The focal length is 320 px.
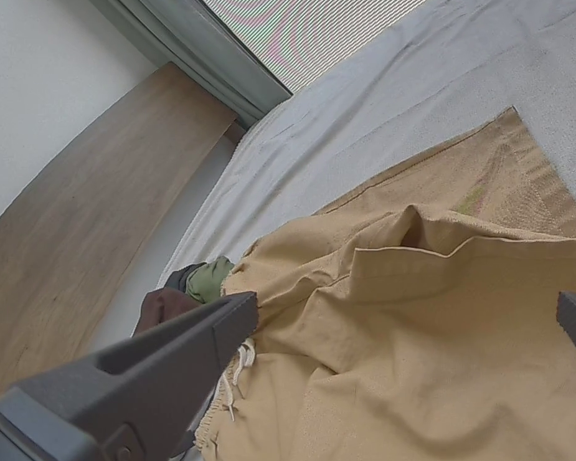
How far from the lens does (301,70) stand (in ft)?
4.053

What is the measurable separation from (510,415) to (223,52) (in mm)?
1360

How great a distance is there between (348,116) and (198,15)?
3.001 ft

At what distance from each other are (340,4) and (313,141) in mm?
689

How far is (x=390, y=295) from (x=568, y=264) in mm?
125

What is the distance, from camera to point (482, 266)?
0.174 m

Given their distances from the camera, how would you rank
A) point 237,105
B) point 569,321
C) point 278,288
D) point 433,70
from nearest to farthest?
1. point 569,321
2. point 278,288
3. point 433,70
4. point 237,105

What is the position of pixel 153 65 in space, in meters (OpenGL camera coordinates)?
(-0.640, 0.672, -1.332)

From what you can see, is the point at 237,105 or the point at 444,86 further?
the point at 237,105

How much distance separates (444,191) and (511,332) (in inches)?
6.07

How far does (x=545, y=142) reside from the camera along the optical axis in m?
0.206

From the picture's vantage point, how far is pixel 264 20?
1122 millimetres

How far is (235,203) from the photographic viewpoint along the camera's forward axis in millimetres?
859

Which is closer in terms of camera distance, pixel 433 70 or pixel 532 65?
pixel 532 65

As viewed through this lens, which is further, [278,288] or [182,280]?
[182,280]

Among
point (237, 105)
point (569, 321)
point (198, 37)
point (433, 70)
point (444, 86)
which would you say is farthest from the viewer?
point (237, 105)

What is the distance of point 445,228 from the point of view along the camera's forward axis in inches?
7.16

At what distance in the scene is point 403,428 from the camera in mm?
182

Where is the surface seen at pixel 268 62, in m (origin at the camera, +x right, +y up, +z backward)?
(-0.117, 0.681, -1.260)

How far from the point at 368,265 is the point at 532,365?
0.123 m

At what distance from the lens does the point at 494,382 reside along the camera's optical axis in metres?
0.167

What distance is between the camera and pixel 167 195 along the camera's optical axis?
1.159 meters

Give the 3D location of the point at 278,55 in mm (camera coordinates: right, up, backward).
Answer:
(-74, 697, -1216)
